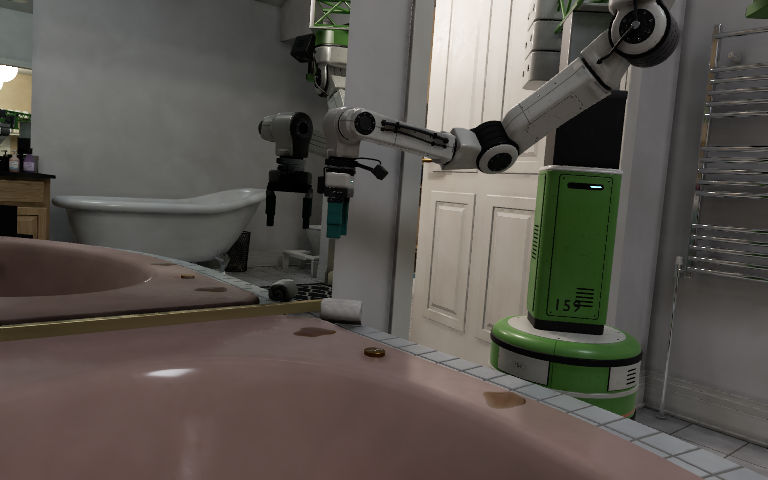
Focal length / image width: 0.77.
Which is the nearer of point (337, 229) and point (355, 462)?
point (355, 462)

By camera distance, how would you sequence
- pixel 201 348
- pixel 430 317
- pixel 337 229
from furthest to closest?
pixel 430 317
pixel 337 229
pixel 201 348

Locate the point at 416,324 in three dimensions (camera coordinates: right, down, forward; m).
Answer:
(0.173, 0.450, 3.163)

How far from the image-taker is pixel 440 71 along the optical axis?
3.012 m

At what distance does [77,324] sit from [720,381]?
7.455 ft

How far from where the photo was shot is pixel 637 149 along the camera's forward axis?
2.283 metres

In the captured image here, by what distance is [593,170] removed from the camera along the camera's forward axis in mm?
1533

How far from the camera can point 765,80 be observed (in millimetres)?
2188

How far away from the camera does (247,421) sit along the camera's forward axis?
0.886 m

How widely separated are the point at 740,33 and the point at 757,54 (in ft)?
0.395

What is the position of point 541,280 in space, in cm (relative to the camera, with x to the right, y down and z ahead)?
(41.8, 10.7, 157.6)

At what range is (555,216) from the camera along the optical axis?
1553mm

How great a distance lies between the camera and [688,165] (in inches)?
94.36

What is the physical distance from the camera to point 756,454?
2.114 meters

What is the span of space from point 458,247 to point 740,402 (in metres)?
1.297

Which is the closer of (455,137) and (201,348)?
(201,348)

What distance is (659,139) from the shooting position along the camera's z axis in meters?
2.388

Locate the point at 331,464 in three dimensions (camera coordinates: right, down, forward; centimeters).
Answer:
(-7.5, 32.3, 85.4)

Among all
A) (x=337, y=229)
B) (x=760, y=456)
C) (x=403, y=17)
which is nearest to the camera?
(x=337, y=229)

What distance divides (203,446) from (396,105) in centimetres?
93.3

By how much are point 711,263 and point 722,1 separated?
39.97 inches

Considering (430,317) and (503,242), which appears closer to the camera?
(503,242)

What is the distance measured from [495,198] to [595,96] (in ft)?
4.579
